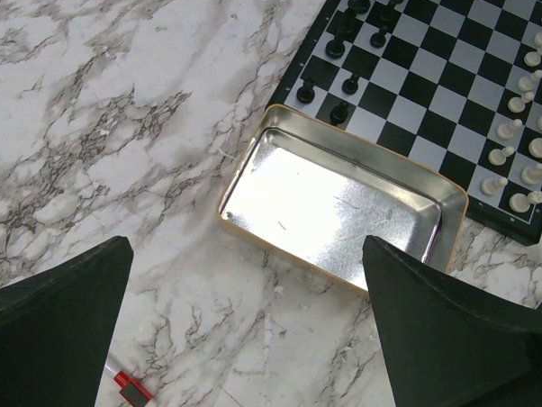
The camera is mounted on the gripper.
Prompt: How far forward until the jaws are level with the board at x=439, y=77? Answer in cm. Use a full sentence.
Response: The axial distance from the jaws to the board at x=439, y=77 is 26 cm.

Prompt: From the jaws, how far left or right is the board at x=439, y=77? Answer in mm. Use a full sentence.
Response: Centering the tool tip on the board at x=439, y=77 calls for a sideways translation of 188 mm to the right.

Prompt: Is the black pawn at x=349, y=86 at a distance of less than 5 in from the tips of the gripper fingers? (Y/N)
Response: N

